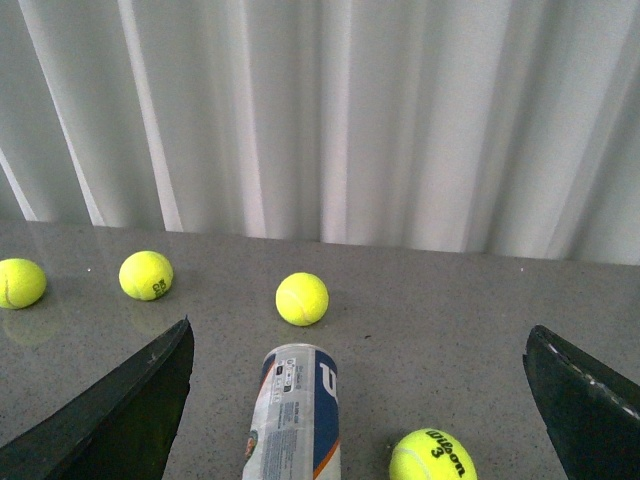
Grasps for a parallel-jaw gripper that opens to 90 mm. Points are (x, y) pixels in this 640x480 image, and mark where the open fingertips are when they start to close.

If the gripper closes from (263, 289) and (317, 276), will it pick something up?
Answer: No

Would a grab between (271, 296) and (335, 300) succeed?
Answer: Yes

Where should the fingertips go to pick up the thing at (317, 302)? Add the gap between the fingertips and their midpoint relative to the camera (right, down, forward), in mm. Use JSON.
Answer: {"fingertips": [[272, 303], [332, 298]], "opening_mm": 80, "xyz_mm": [-23, 74, 524]}

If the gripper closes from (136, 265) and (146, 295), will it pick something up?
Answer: Yes

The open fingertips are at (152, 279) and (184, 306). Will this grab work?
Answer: No

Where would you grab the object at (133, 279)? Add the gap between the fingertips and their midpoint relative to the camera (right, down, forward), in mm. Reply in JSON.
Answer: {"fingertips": [[116, 289], [176, 264]], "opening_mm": 90, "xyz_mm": [-245, 44, 566]}

